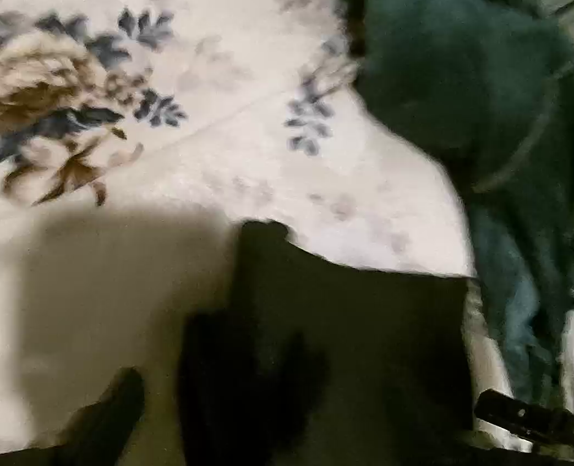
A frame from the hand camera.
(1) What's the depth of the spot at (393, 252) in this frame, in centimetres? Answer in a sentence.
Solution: From the viewpoint of this photo, the spot at (393, 252) is 29.9 cm away.
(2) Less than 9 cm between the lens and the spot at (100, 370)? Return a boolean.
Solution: False
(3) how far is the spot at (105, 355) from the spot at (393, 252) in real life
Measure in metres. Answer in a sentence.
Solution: The segment joining the spot at (393, 252) and the spot at (105, 355) has a length of 0.248 m.
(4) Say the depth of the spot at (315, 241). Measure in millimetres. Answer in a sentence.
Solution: Looking through the camera, the spot at (315, 241) is about 250 mm away.
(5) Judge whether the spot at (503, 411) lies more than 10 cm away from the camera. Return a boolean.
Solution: True
